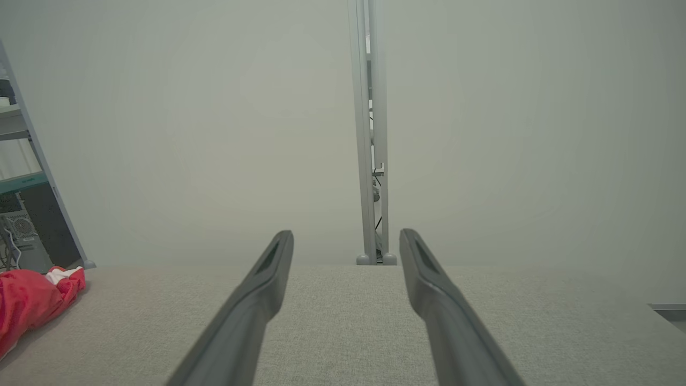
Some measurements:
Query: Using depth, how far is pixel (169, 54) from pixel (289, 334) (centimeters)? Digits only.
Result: 66.8
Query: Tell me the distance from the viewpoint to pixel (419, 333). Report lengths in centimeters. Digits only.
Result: 28.9
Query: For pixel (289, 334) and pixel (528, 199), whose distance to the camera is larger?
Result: pixel (528, 199)
